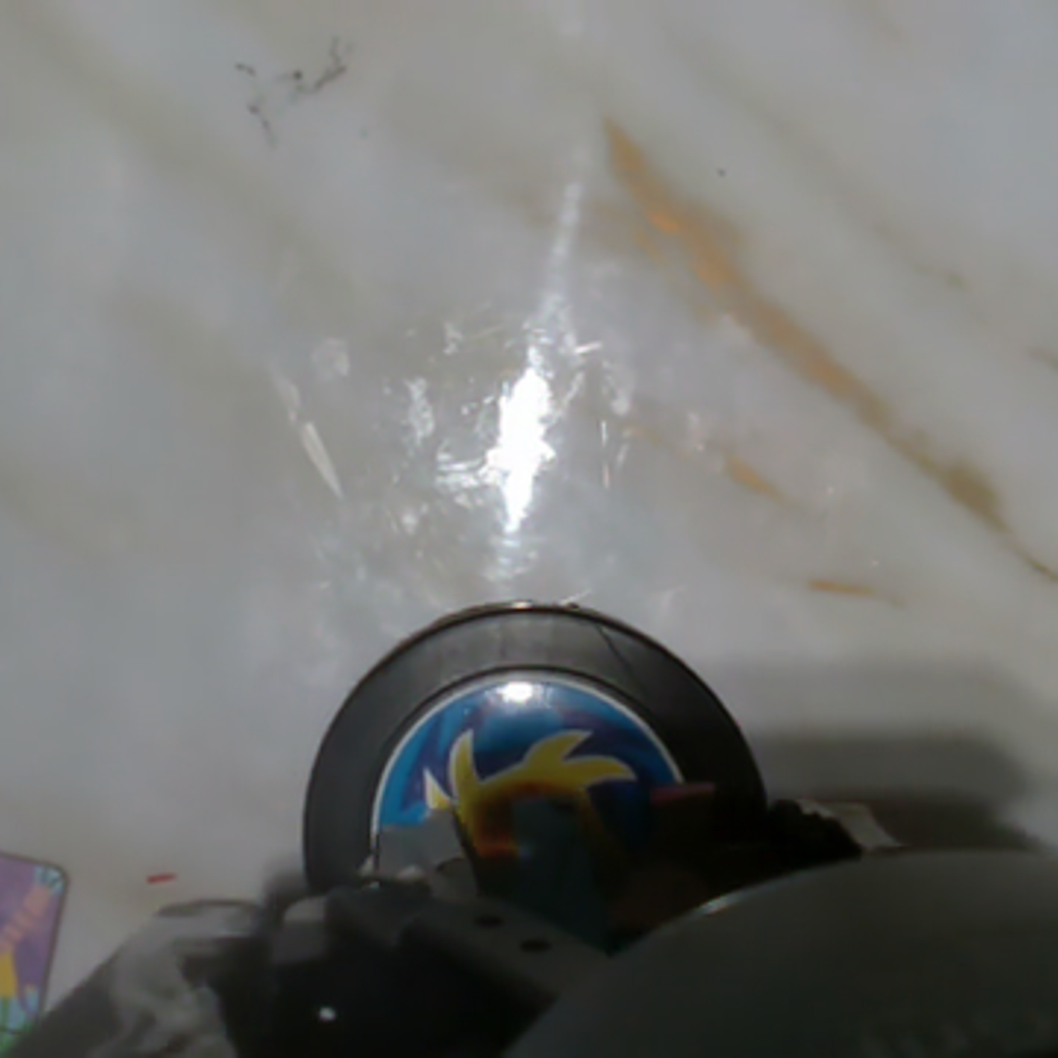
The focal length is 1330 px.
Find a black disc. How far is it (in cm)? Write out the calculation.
Pixel: (527, 695)
Opposite edges: (315, 763), (716, 699)
Apparent size = √((716 − 315)² + (763 − 699)²) = 406 px
True size ≈ 6.3 cm
Distance from the camera = focal length × true size ÷ apparent size = 1330 × 6.3 ÷ 406 = 20.6 cm
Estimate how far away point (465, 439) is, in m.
0.239
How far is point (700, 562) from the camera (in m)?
0.235
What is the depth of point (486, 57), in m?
0.241
